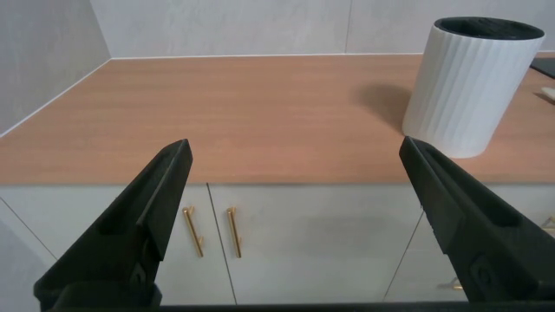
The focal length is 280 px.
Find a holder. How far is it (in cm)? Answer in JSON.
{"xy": [473, 87], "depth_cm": 41.5}
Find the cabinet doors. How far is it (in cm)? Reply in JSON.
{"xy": [303, 243], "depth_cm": 61.0}
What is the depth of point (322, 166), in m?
0.48
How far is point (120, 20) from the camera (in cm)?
89.1
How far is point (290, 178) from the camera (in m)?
0.46
